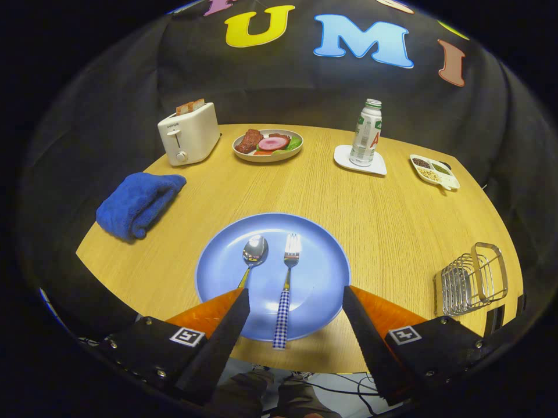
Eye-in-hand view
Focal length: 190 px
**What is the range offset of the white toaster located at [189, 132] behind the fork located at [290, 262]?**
Around 173 mm

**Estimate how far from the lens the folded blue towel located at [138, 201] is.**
Around 289 mm

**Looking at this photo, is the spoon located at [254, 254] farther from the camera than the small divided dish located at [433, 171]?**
No

